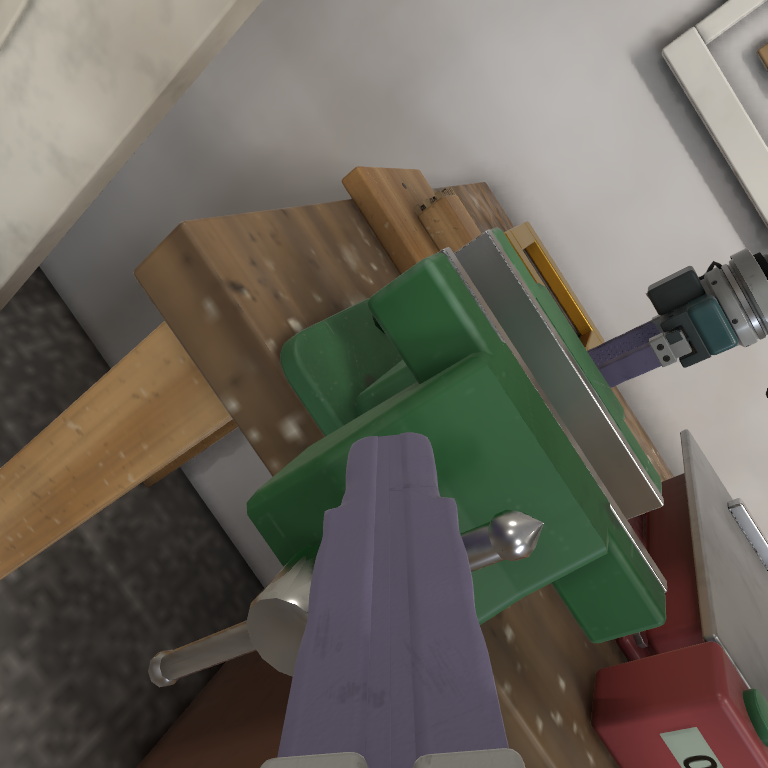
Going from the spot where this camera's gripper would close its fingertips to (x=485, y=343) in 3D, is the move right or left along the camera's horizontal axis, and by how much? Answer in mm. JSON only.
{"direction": "right", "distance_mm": 30}

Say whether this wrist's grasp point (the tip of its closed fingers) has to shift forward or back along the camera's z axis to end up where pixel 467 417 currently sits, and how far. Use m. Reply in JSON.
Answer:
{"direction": "forward", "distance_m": 0.021}

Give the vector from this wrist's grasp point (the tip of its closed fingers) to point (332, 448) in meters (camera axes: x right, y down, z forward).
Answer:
(-0.019, -0.001, 0.029)

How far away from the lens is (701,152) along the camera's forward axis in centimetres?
77.6

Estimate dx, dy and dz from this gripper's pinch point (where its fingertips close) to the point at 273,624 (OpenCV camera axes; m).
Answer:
(-0.035, 0.049, 0.012)

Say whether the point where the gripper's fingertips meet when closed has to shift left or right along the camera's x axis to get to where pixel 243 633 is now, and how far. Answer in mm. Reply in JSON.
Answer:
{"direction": "left", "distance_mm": 48}

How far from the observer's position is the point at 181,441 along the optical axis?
15.55 inches

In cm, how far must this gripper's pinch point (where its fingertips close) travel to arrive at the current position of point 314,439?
16.1

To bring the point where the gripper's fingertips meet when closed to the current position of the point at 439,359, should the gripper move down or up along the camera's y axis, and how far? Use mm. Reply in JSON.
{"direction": "up", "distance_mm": 29}

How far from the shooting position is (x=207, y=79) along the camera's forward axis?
1.001 metres

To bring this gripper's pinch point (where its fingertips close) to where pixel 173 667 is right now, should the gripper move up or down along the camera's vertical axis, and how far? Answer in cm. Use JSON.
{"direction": "down", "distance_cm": 7.9}

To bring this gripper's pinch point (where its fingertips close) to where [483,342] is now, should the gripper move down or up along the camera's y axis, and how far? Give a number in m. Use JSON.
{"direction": "up", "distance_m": 0.035}

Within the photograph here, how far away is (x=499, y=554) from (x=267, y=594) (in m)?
0.071

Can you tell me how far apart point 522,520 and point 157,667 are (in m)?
0.152

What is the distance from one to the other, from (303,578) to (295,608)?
11 mm

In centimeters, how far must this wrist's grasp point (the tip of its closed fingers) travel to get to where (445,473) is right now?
3.1

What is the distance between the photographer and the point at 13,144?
50.0cm

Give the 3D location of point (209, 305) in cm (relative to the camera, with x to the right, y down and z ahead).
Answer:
(-9.1, -4.1, 32.1)

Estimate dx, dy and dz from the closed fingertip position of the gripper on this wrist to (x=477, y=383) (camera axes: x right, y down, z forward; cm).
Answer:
(2.6, -2.2, 1.9)

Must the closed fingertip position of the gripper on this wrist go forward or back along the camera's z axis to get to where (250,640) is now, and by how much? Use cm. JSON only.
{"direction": "forward", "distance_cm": 1.9}
